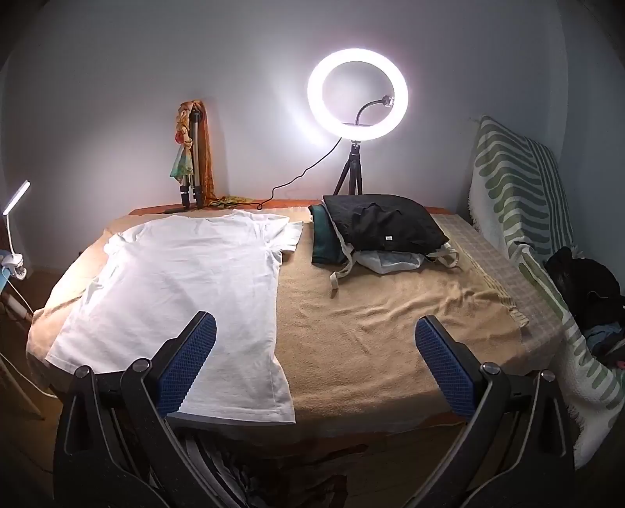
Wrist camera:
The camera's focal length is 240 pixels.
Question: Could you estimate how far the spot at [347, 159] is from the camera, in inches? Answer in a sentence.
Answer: The spot at [347, 159] lies at roughly 28.4 in from the camera.

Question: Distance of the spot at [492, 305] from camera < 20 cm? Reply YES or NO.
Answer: NO

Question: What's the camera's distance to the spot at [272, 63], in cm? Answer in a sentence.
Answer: Along the camera's viewing axis, the spot at [272, 63] is 54.3 cm out.

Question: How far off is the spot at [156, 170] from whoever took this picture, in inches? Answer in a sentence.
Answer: The distance from the camera to the spot at [156, 170] is 25.5 in.

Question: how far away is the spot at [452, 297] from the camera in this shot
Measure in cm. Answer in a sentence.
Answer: The spot at [452, 297] has a depth from the camera of 37.6 cm.

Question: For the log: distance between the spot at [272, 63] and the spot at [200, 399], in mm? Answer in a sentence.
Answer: The direct distance between the spot at [272, 63] and the spot at [200, 399] works out to 775 mm.

